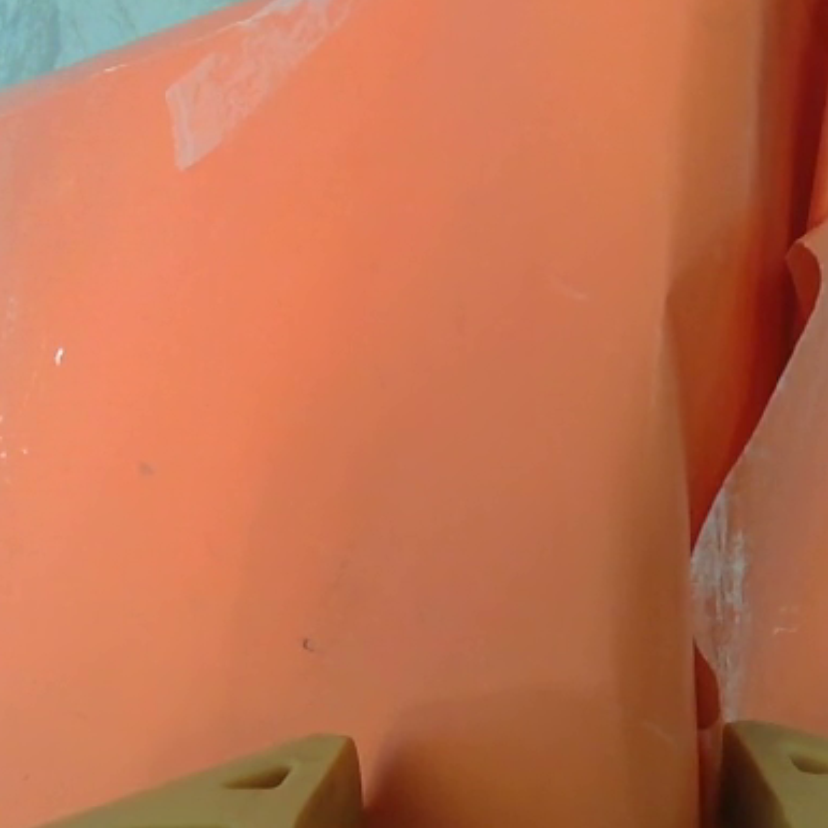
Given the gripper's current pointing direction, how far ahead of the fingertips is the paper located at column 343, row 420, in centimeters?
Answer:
The paper located at column 343, row 420: 2.4 centimeters.
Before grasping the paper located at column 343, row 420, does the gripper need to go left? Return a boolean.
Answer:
True
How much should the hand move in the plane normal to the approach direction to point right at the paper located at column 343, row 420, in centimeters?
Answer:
It's 2.3 centimeters left and 3.1 centimeters up.
